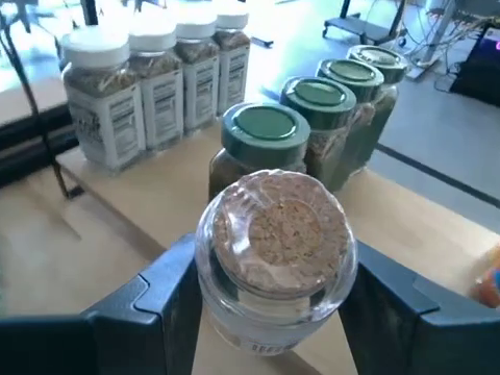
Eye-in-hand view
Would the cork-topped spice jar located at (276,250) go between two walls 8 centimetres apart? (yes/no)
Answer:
yes
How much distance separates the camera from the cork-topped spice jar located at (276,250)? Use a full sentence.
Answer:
The cork-topped spice jar located at (276,250) appears at a camera distance of 7.0 centimetres.
